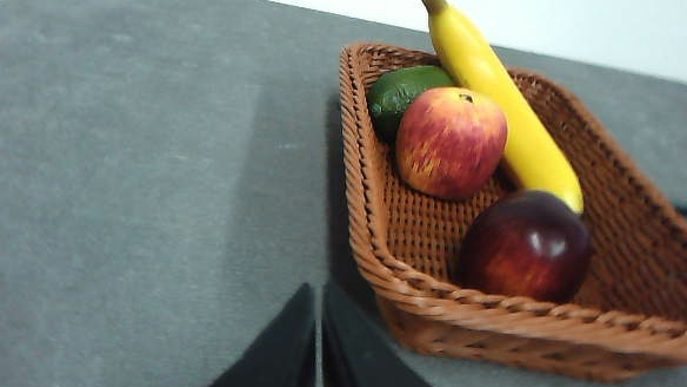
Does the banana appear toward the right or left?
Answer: Right
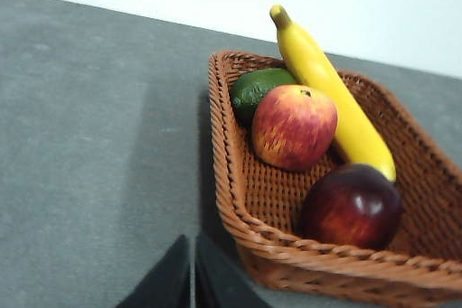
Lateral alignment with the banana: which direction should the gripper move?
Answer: Right
